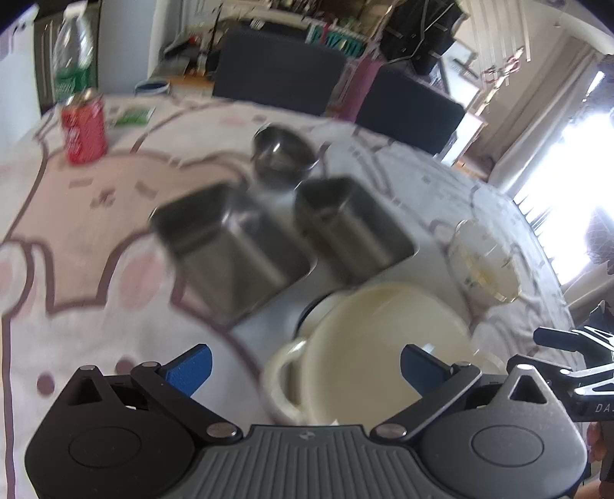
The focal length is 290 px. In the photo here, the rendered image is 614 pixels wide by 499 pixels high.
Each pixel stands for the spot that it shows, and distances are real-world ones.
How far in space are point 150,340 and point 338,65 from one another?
3.023ft

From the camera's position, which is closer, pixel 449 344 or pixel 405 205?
pixel 449 344

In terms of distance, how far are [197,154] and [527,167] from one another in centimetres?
307.7

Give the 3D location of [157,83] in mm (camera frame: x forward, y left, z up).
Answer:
(1424, 1018, 1355)

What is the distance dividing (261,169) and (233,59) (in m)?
0.627

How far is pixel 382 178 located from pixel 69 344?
0.501m

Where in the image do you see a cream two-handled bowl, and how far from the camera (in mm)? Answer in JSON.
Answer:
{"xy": [384, 346], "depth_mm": 207}

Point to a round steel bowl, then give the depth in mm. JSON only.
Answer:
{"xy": [284, 156], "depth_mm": 396}

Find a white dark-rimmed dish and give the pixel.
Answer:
(318,310)

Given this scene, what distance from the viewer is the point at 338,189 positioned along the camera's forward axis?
357 mm

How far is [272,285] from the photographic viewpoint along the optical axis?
0.929 ft

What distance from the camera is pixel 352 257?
34.2 centimetres

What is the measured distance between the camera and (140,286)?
0.238 metres

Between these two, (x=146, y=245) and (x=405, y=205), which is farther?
(x=405, y=205)

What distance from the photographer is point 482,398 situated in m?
0.079

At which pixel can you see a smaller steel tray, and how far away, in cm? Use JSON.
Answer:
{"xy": [353, 227], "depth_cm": 37.1}

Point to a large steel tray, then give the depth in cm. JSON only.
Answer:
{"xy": [230, 246], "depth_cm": 29.4}

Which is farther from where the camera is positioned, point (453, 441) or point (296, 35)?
point (296, 35)

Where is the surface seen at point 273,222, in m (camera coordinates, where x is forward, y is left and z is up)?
(0.273, 0.031, 0.057)

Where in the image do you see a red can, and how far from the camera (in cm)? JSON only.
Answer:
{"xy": [85, 131], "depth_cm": 24.9}

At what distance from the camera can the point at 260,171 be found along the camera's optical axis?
34.0cm

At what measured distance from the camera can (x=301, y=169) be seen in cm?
32.8

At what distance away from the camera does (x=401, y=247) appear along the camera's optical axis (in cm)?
33.1
